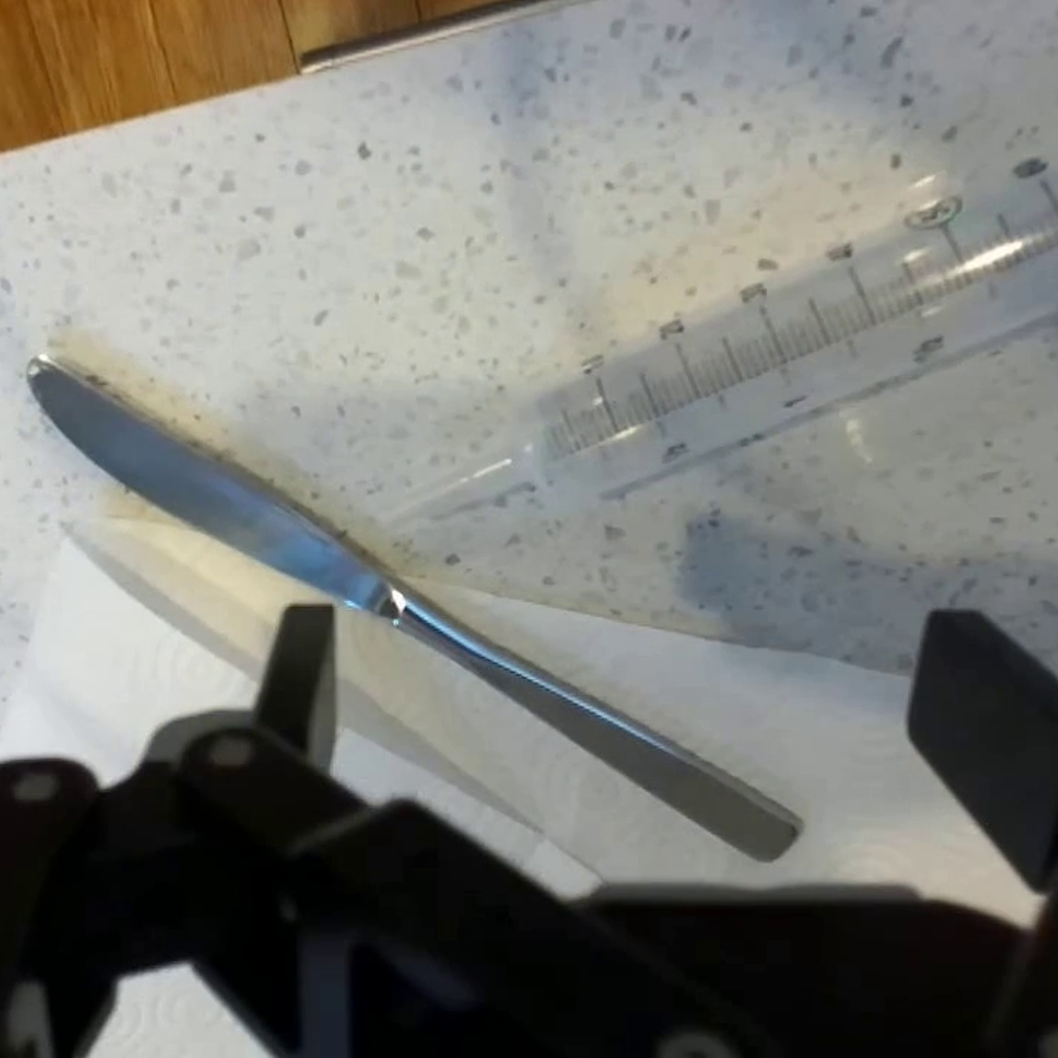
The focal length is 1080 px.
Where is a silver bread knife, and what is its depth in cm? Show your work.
Location: (188, 482)
Edges: (30, 384), (790, 846)
Apparent span = sqrt((790 - 30)**2 + (846 - 384)**2) = 889 px
Real span ~ 22.6 cm
Distance from the camera = focal length * real span / apparent span = 1080 * 22.6 / 889 = 27.5 cm
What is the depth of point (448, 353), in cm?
25.2
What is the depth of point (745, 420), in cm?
21.9
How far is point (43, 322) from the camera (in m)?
0.27
